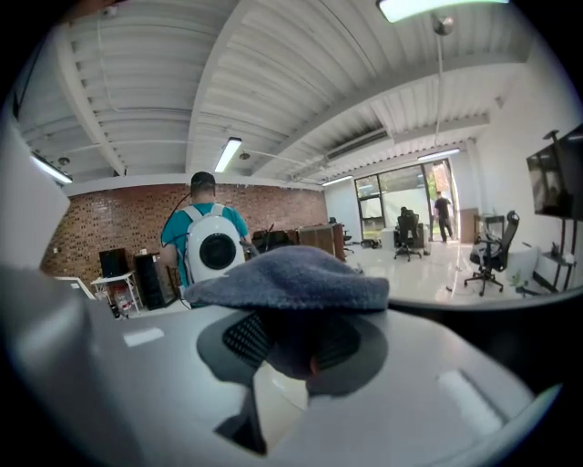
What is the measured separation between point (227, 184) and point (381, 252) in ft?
14.89

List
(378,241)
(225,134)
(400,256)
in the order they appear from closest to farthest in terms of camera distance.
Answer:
(225,134) → (400,256) → (378,241)

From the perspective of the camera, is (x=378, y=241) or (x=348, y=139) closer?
(x=348, y=139)

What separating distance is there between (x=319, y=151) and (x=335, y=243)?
7.255 ft

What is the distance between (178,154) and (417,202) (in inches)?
253.19

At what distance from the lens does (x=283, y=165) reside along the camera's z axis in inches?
140.09

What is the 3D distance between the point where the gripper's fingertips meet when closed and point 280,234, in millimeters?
1630

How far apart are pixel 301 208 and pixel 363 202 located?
7.984 ft

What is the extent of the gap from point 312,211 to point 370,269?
2966 mm

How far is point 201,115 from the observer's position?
52.18 inches

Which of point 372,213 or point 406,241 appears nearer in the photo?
point 406,241

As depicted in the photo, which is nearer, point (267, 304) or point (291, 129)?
point (267, 304)

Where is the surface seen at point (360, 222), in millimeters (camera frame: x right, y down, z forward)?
(2560, -232, 4995)

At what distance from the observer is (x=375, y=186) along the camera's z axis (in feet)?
14.58

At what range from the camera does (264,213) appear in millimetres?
3802

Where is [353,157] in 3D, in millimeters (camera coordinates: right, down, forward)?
(1347, -1597, 2748)

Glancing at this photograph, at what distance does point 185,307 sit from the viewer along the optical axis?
1887mm

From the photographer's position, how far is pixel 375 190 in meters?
4.46

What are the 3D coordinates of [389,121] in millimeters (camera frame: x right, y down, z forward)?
(1779, -1987, 1856)

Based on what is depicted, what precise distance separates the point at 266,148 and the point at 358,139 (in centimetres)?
187.9

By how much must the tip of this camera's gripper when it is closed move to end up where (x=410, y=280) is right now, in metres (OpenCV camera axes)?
(1.927, 0.814, 1.671)

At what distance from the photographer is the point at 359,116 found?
179.7 centimetres

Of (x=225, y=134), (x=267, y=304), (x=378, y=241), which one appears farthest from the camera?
(x=378, y=241)

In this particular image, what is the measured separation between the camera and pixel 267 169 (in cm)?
362.3

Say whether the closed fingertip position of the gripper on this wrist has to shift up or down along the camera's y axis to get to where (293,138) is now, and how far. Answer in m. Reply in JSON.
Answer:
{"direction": "up", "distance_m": 1.690}

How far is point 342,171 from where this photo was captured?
4716mm

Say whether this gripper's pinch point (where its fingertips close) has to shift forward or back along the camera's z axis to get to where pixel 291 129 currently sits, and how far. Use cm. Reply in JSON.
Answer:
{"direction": "forward", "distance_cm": 202.7}
